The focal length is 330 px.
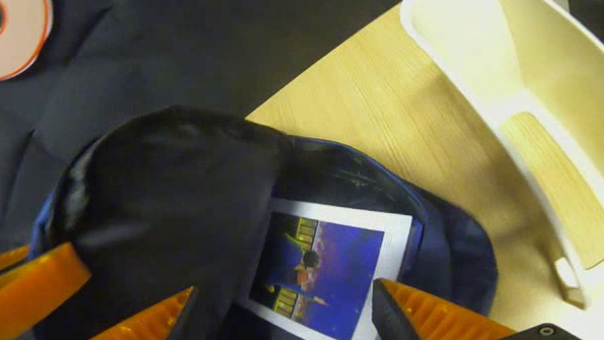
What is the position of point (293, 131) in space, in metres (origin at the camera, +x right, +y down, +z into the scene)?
(-0.013, -0.067, 0.501)

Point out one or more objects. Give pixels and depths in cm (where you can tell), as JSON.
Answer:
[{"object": "dark blue picture cover", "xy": [326, 277], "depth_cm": 30.2}, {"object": "cream plastic bookshelf", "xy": [585, 115]}, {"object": "pale wooden tabletop", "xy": [392, 115], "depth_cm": 39.7}]

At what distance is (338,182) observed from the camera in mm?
332

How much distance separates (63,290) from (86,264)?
0.025m

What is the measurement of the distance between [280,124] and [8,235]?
69.3 cm

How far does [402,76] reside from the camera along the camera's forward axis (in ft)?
1.337

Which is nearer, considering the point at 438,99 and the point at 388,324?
the point at 388,324

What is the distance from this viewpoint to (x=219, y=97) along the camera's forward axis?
0.528m

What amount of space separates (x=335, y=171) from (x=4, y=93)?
50.7 centimetres

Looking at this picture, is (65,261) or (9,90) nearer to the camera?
(65,261)

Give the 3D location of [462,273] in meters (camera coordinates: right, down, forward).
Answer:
(0.138, 0.100, 0.242)

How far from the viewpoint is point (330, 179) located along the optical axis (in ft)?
1.103

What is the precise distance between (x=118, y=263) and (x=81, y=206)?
45 mm

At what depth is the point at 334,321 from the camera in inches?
10.93

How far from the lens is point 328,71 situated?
1.648 ft

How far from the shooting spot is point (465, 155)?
31.6 cm

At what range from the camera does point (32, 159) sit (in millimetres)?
455

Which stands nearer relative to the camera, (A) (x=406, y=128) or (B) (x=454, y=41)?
(B) (x=454, y=41)
